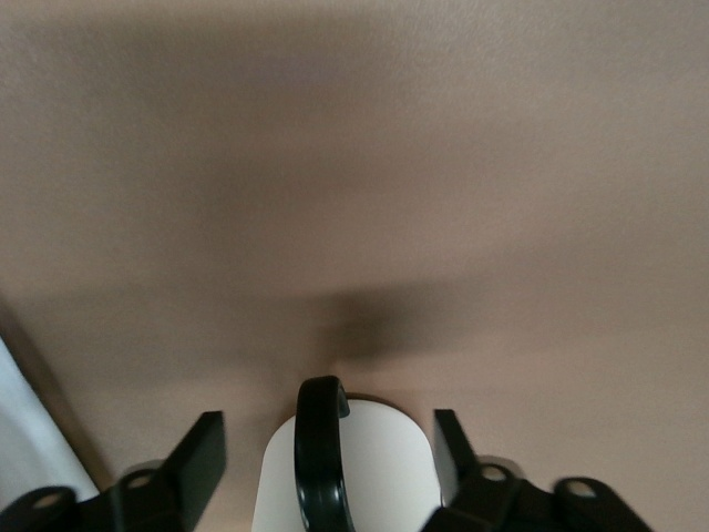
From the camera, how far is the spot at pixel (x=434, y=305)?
The depth is 0.194 m.
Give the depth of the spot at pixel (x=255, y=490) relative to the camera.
Roughly 0.244 m.
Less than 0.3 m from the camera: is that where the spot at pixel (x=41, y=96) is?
Yes
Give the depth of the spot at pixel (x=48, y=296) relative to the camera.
Roughly 0.181 m.
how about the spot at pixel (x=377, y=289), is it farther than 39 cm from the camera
No
